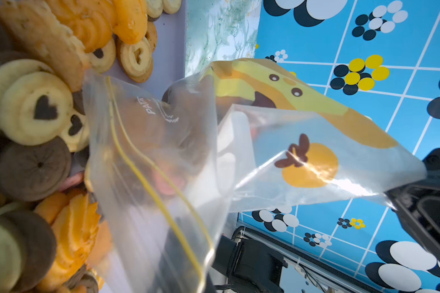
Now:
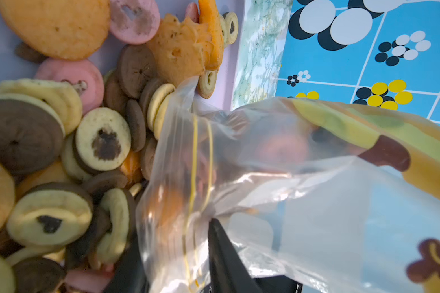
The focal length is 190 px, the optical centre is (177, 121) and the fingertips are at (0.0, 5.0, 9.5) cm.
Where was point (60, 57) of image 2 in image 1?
out of view
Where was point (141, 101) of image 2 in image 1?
out of view
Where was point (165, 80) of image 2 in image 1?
[23, 56]
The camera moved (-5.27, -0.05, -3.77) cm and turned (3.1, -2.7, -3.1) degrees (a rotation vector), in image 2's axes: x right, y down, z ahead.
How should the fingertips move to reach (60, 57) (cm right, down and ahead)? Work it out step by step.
In image 1: out of view, so can't triangulate
Estimated depth ≈ 8.1 cm
Right of the camera = (x − centre x) × depth ÷ focal length = (60 − 177) × 8.1 ÷ 190 = -5.0 cm
Down from the camera = (y − centre y) × depth ÷ focal length = (57 − 121) × 8.1 ÷ 190 = -2.7 cm
Offset = (right, down, depth) − fingertips = (-5.0, -2.7, 8.1) − (0.0, 5.0, 9.5) = (-5.0, -7.7, -1.4) cm
Between the fingers? no
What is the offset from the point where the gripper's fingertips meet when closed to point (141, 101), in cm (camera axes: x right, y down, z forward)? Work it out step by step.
In image 1: out of view, so can't triangulate
Estimated depth ≈ 11.4 cm
Right of the camera = (x − centre x) × depth ÷ focal length = (141 − 177) × 11.4 ÷ 190 = -2.2 cm
Down from the camera = (y − centre y) × depth ÷ focal length = (101 − 121) × 11.4 ÷ 190 = -1.2 cm
Offset = (right, down, depth) − fingertips = (-2.2, -1.2, 11.4) − (0.0, 5.0, 9.5) = (-2.2, -6.2, 1.9) cm
Between the fingers? no
